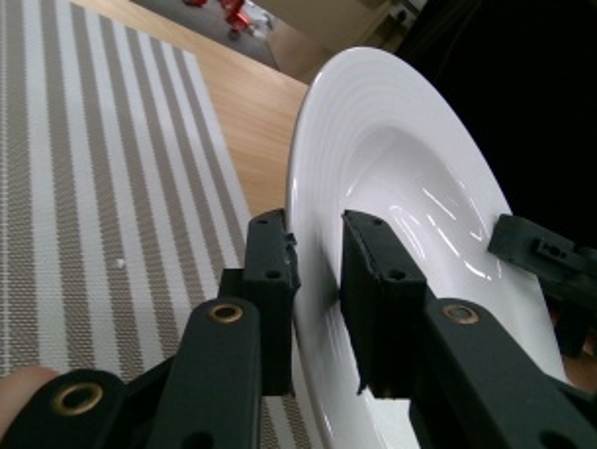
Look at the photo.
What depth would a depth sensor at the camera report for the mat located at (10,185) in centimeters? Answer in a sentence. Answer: The camera sees the mat located at (10,185) at a depth of 20.6 cm.
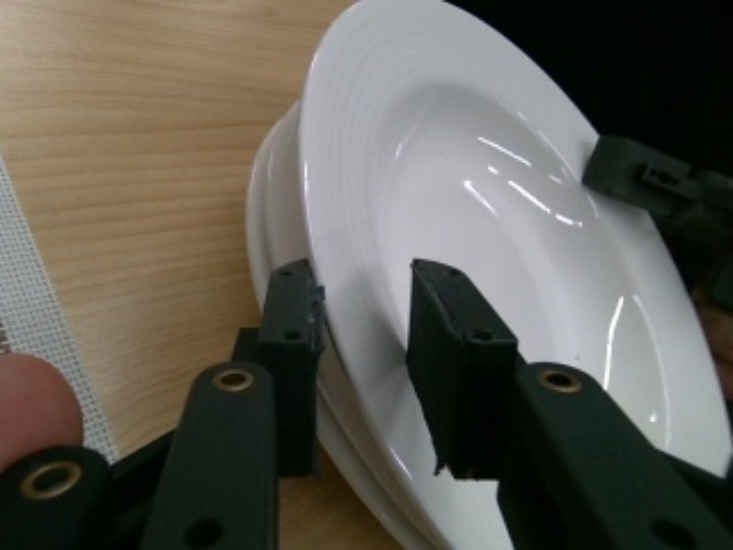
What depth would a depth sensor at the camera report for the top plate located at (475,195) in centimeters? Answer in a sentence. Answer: The camera sees the top plate located at (475,195) at a depth of 21.5 cm.
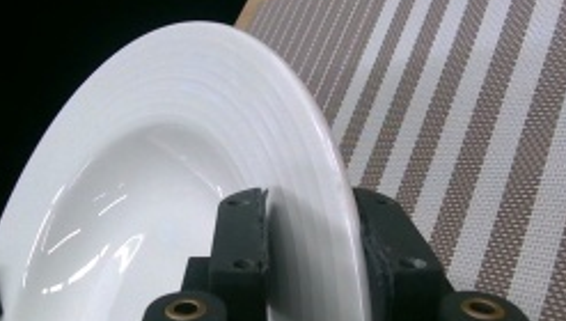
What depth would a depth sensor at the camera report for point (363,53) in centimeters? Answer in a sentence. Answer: The camera sees point (363,53) at a depth of 28.5 cm.
